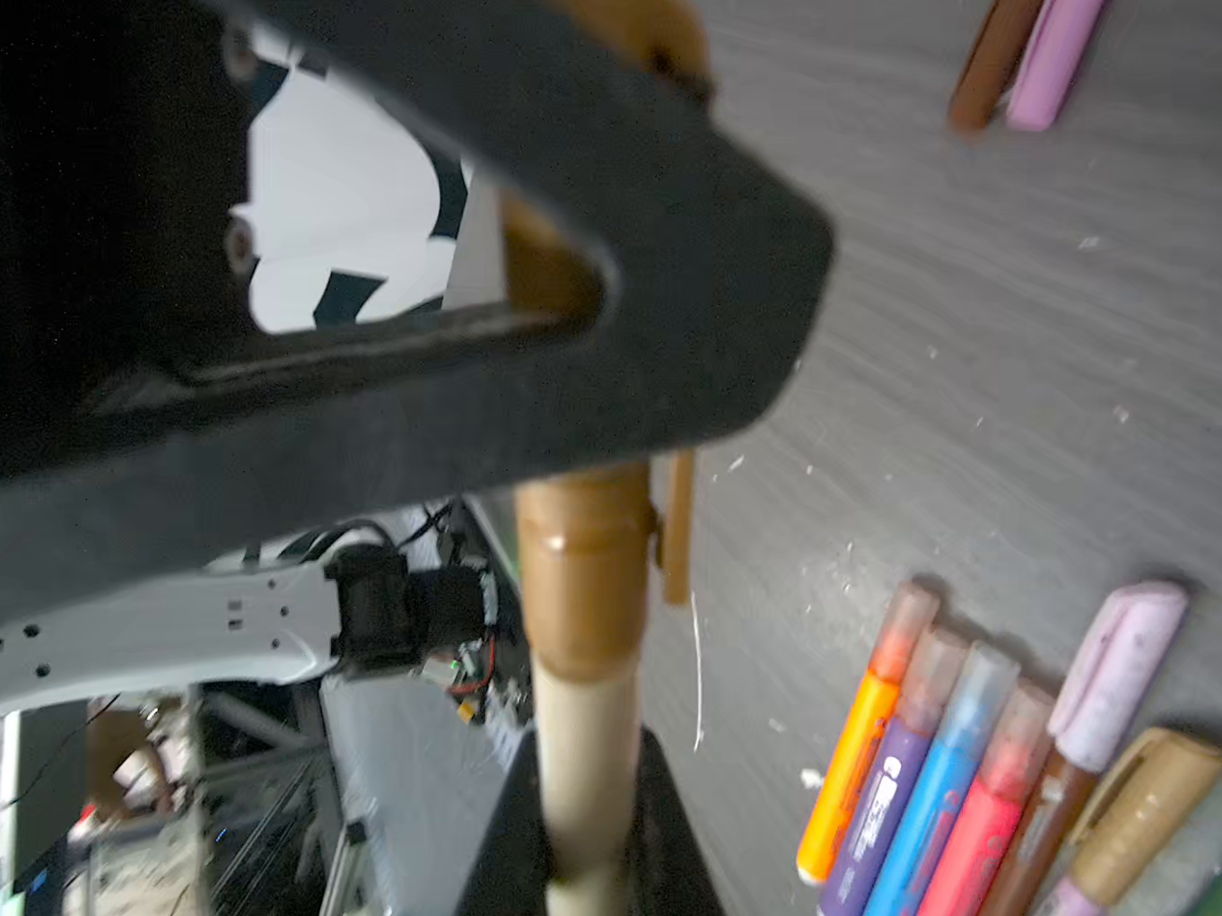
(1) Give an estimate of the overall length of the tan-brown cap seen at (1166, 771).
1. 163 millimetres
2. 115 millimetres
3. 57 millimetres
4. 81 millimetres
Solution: 3
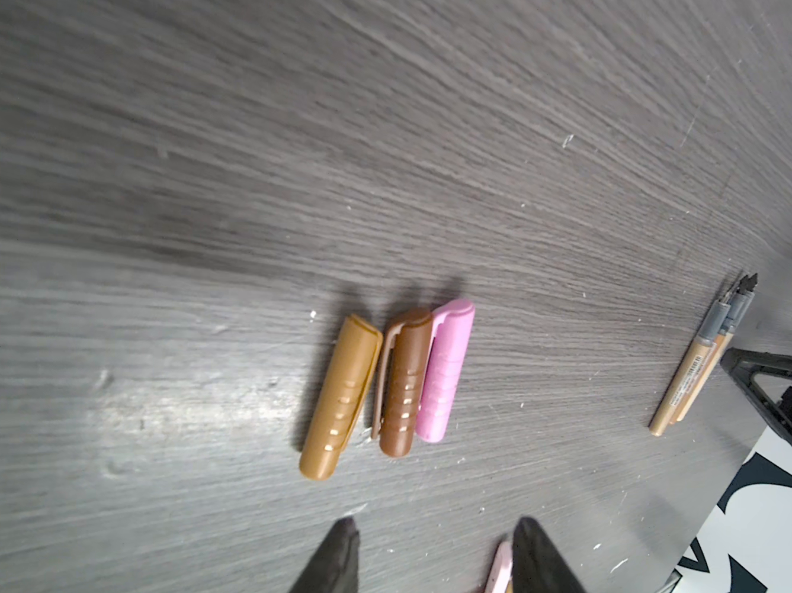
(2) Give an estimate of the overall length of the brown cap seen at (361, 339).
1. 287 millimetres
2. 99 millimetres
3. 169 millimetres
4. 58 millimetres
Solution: 4
